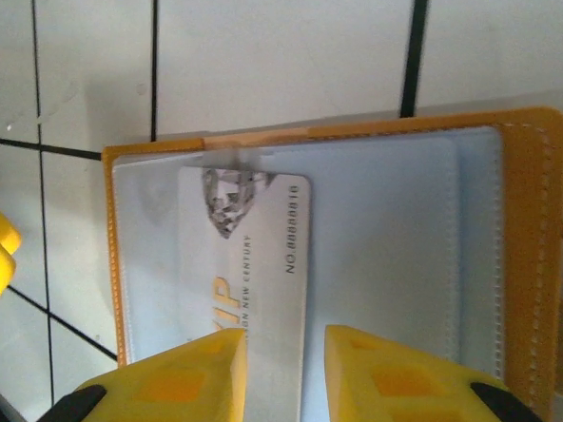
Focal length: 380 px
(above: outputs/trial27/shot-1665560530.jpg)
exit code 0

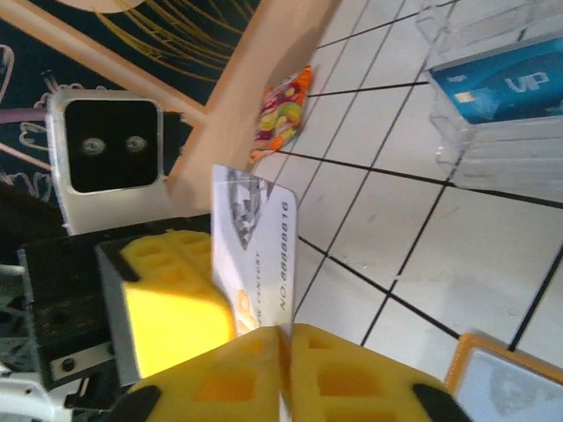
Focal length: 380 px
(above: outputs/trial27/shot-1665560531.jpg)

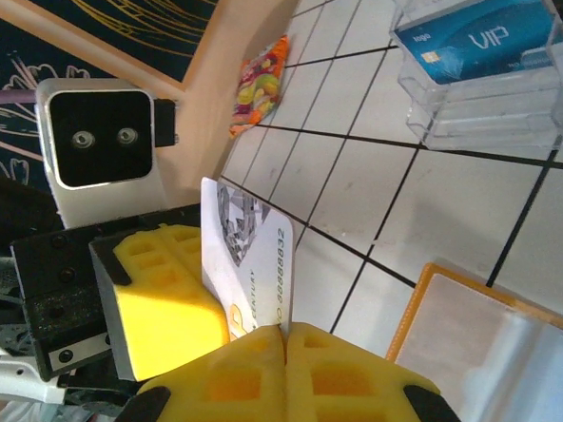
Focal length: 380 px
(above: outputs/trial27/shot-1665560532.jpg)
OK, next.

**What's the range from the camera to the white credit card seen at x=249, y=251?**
Around 0.098 m.

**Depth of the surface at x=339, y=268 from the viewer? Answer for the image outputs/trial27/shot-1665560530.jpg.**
Around 0.103 m.

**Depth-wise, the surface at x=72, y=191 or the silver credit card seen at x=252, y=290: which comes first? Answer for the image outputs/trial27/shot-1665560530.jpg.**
The silver credit card seen at x=252, y=290.

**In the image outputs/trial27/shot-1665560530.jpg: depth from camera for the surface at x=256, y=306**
Around 0.119 m.

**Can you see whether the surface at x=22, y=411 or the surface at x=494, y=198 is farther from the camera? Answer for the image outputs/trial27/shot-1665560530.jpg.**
The surface at x=22, y=411.

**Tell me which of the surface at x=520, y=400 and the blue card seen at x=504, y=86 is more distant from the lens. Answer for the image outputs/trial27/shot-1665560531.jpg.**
The blue card seen at x=504, y=86.

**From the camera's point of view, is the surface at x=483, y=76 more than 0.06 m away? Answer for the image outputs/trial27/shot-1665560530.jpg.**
Yes.

